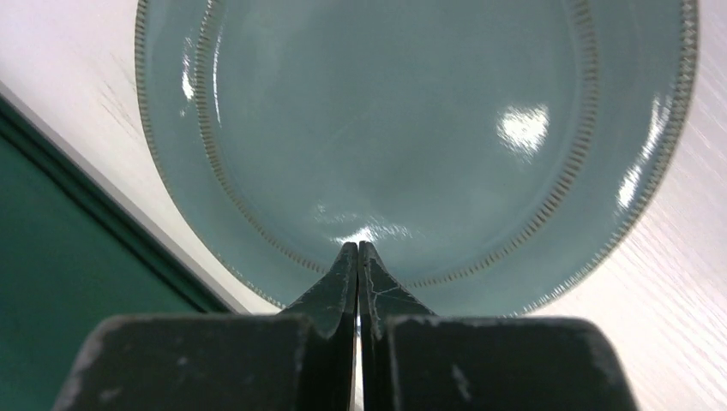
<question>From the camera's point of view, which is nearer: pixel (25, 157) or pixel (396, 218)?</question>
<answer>Pixel (396, 218) is closer to the camera.</answer>
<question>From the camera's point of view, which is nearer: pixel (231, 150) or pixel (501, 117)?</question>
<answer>Pixel (501, 117) is closer to the camera.</answer>
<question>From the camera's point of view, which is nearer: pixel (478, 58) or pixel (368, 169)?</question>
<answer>Pixel (478, 58) is closer to the camera.</answer>
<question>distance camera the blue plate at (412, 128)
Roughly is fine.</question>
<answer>Roughly 165 mm.</answer>
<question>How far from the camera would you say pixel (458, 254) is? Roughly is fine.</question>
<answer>Around 176 mm.</answer>
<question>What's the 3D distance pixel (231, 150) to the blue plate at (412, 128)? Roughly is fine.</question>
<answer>About 92 mm.</answer>
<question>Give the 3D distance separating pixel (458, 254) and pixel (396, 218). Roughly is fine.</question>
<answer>roughly 34 mm</answer>
